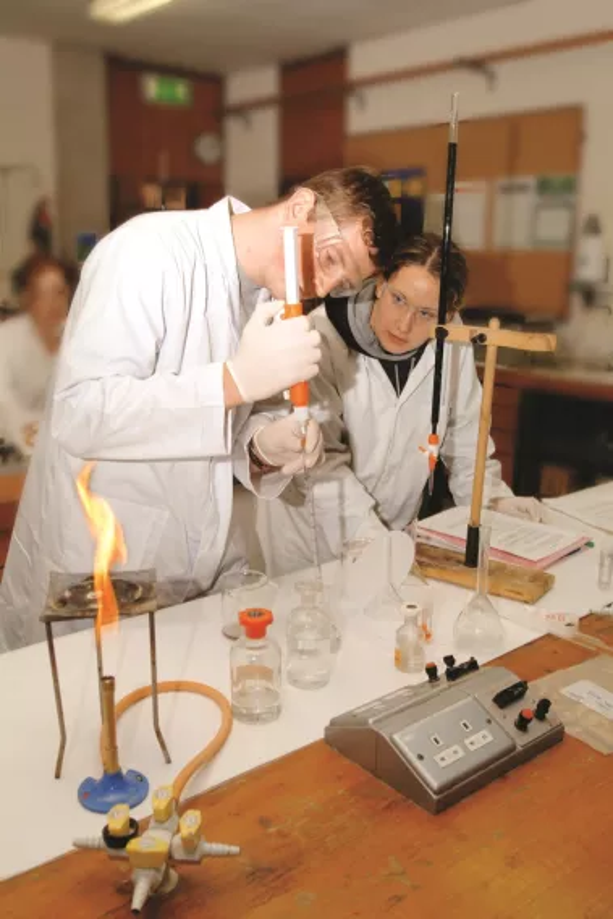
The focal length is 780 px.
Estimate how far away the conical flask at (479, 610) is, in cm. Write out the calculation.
Edge pixels: (482, 524), (482, 658)
Actual span: about 19.7 cm
Span in the image = 658 - 524 = 134 px
Distance from the camera = focal length * actual span / span in the image = 780 * 19.7 / 134 = 114.7 cm
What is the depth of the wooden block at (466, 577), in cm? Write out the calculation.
Edge pixels: (415, 556), (552, 587)
Actual span: about 24.6 cm
Span in the image = sqrt((552 - 415)^2 + (587 - 556)^2) = 140 px
Distance from the camera = focal length * actual span / span in the image = 780 * 24.6 / 140 = 137.1 cm
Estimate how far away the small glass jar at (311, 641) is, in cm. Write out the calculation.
Edge pixels: (309, 603), (308, 689)
Actual span: about 12.1 cm
Span in the image = sqrt((309 - 308)^2 + (689 - 603)^2) = 86 px
Distance from the camera = focal length * actual span / span in the image = 780 * 12.1 / 86 = 109.7 cm
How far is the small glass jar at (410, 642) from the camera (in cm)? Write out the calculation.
Edge pixels: (407, 603), (410, 673)
Actual span: about 9.8 cm
Span in the image = sqrt((410 - 407)^2 + (673 - 603)^2) = 70 px
Distance from the camera = focal length * actual span / span in the image = 780 * 9.8 / 70 = 109.2 cm
